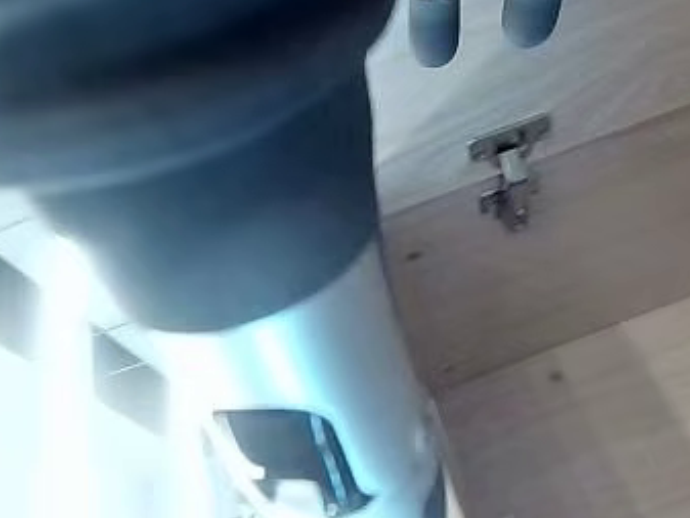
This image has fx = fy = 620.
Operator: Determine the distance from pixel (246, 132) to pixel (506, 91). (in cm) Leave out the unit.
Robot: 35.2
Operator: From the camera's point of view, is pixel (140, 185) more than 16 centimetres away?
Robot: No.
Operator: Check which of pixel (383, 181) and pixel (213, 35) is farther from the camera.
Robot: pixel (383, 181)
